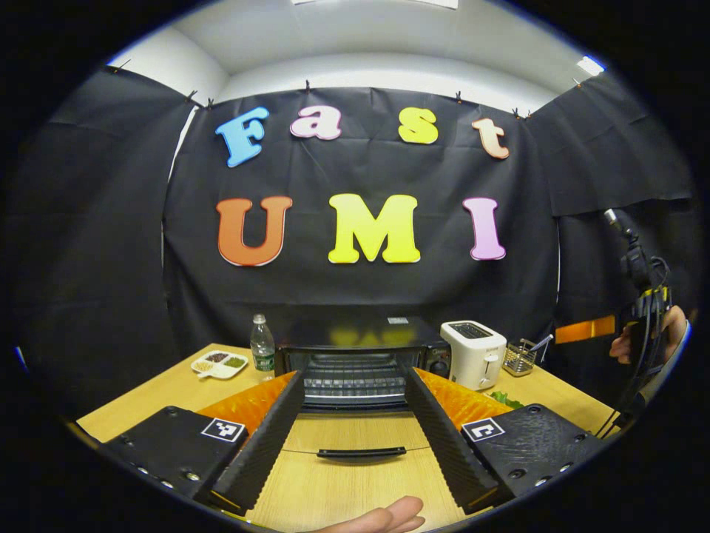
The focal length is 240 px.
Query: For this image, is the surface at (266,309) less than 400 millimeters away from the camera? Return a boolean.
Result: false
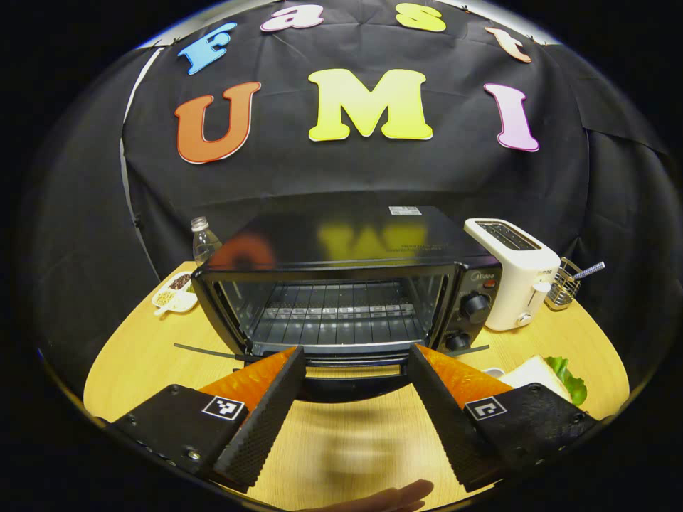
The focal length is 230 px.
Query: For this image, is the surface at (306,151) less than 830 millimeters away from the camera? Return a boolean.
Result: true
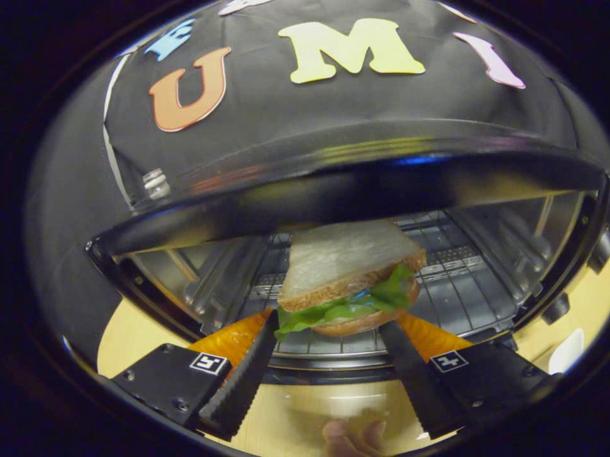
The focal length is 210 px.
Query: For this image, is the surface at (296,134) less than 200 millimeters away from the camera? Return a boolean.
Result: false
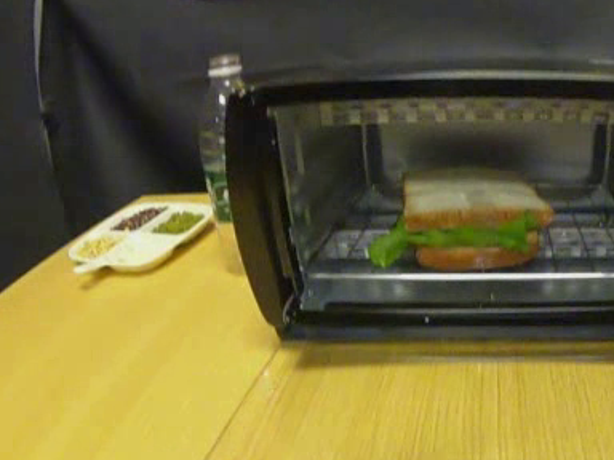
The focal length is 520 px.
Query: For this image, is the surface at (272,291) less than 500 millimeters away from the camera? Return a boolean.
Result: true
